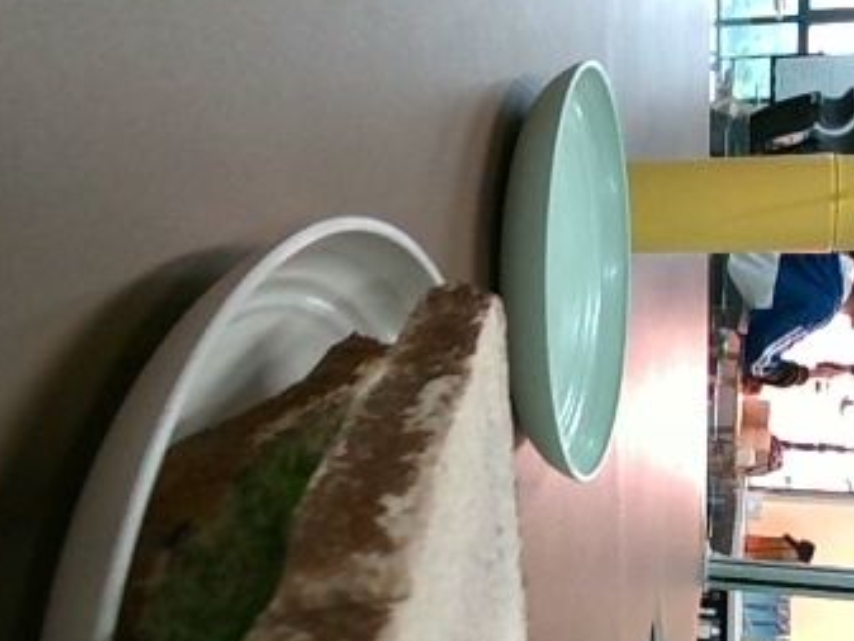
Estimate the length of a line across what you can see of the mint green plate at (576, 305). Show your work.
True size ≈ 17.3 cm
Opposite edges: (565, 72), (565, 472)
Apparent size = 472 - 72 = 400 px
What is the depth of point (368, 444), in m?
0.150
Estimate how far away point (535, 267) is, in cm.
38.8
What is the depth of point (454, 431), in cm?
15.5
